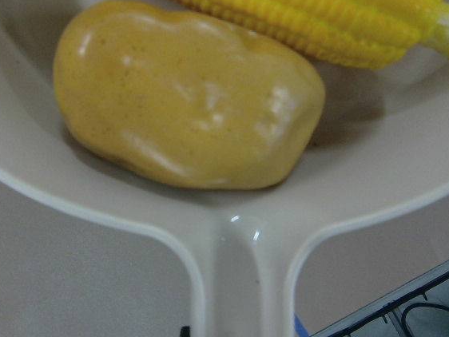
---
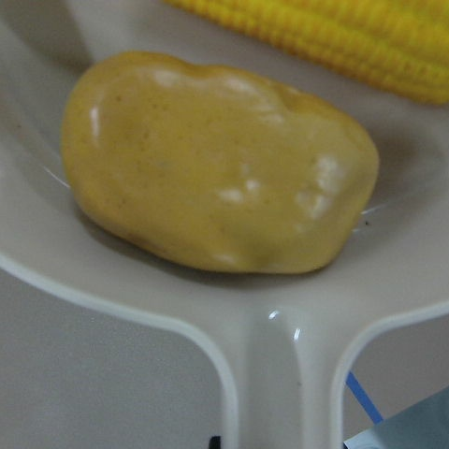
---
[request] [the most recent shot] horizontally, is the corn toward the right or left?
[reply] right
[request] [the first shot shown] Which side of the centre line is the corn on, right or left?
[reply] right
